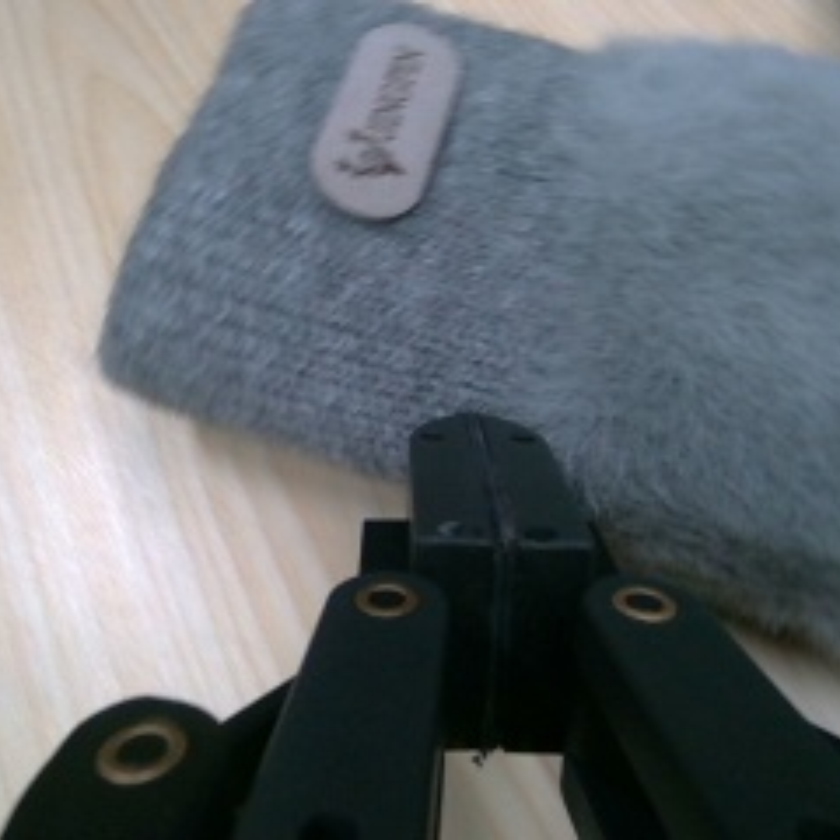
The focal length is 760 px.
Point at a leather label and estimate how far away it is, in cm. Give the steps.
Position in the image: (386, 120)
Edge pixels: (336, 99), (439, 143)
Size in the image = √((439 − 336)² + (143 − 99)²) = 112 px
Real size ≈ 1.9 cm
Distance = focal length × real size ÷ size in the image = 760 × 1.9 ÷ 112 = 12.9 cm
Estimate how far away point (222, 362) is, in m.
0.123
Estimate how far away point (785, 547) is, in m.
0.105
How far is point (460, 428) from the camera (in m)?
0.096
